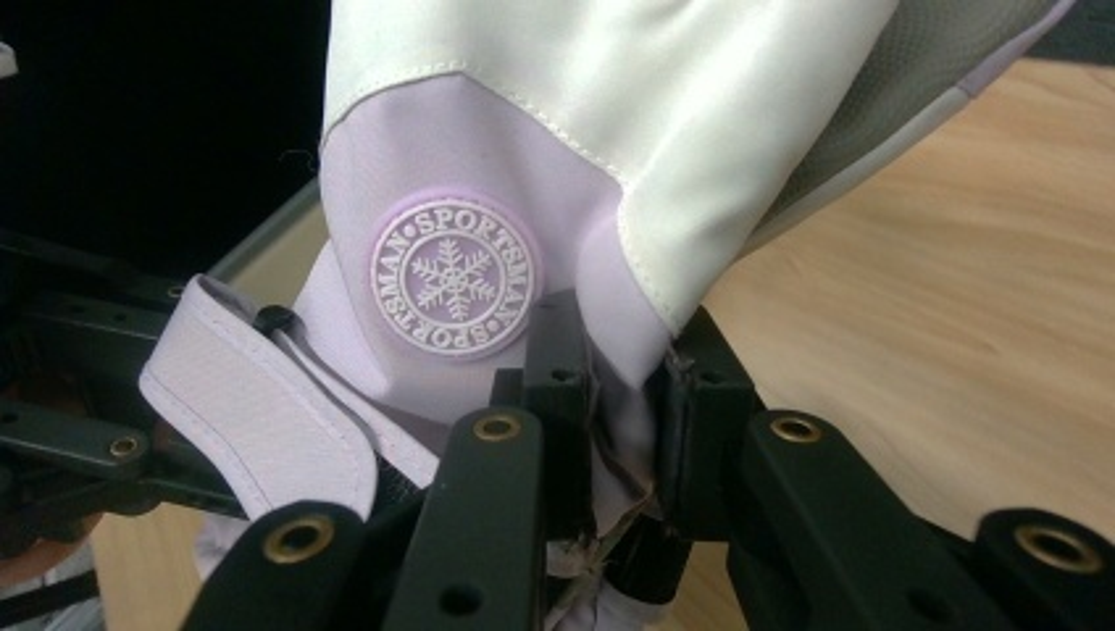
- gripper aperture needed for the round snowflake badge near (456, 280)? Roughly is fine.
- 26 mm
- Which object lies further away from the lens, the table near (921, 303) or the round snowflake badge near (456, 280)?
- the table
